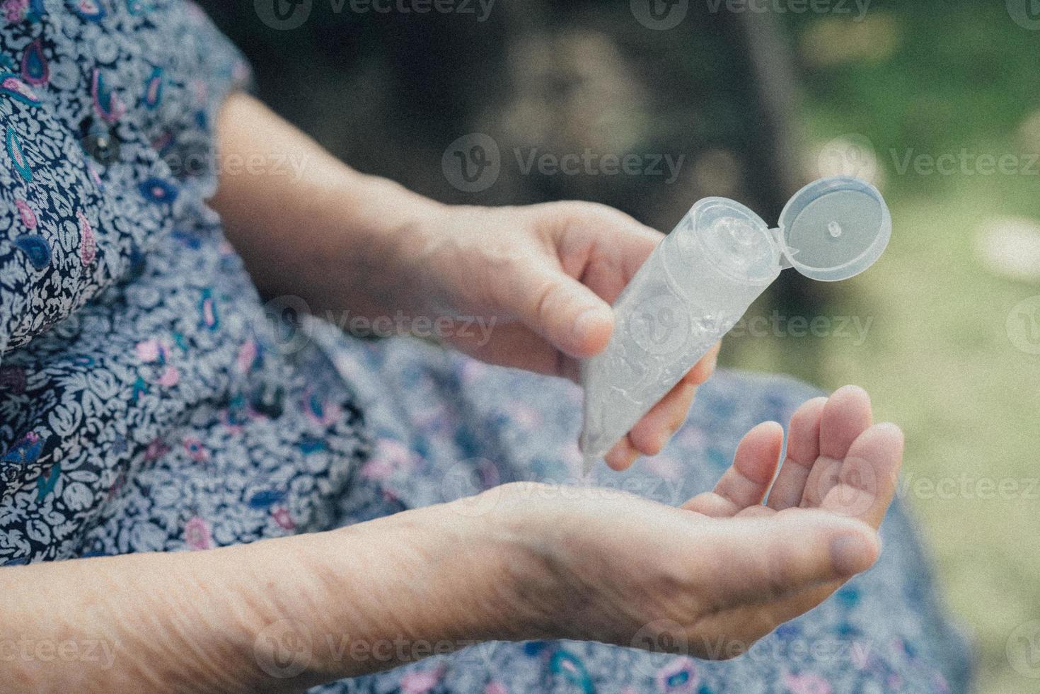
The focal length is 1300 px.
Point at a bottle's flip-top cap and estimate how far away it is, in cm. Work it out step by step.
Location: (834, 228)
Edges: (782, 252), (885, 205)
Size in the image = √((885 − 782)² + (252 − 205)²) = 113 px
Actual size ≈ 3.2 cm
Depth = focal length × actual size ÷ size in the image = 1300 × 3.2 ÷ 113 = 36.8 cm
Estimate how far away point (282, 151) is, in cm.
45.7
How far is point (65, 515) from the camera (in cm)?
35.0
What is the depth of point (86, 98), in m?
0.376
